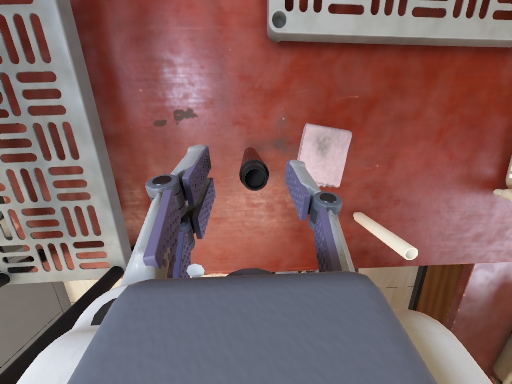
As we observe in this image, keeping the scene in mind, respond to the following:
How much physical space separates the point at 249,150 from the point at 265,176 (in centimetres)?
11.9

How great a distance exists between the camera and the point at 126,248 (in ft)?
1.007

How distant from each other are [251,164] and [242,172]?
10 millimetres

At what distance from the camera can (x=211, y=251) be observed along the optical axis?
373 mm

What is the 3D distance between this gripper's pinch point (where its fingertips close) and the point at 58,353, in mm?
109

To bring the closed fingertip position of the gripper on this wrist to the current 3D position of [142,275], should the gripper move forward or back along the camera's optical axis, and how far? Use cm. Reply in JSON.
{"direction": "back", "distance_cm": 7.8}

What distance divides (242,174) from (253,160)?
0.016 meters

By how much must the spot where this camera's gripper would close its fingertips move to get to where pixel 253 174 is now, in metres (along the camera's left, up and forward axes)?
(-0.003, 0.005, -0.007)

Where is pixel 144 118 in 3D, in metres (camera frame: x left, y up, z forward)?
(0.178, 0.117, 0.302)

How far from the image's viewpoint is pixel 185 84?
29.1cm

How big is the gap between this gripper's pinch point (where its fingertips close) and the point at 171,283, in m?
0.112

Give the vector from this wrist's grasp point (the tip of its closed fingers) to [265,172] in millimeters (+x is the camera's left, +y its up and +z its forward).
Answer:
(-11, 6, -12)

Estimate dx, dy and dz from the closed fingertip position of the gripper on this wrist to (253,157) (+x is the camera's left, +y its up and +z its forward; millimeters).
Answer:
(-3, 20, 14)

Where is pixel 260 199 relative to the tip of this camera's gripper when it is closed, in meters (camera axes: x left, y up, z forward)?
(-0.013, -0.020, 0.215)

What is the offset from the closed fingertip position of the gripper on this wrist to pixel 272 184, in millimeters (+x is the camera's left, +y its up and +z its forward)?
(-34, 7, 208)

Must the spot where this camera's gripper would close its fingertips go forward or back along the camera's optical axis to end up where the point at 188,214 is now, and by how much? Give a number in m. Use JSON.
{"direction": "back", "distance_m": 0.020}

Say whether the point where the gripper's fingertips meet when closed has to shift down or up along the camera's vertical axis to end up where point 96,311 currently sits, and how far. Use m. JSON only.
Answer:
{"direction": "down", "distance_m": 0.033}

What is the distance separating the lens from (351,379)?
0.59 inches

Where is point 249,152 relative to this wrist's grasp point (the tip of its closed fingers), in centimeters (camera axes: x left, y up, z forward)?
(0.2, 3.5, 6.8)

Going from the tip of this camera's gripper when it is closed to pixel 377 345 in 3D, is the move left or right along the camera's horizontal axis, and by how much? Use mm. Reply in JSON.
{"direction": "right", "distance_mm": 15}
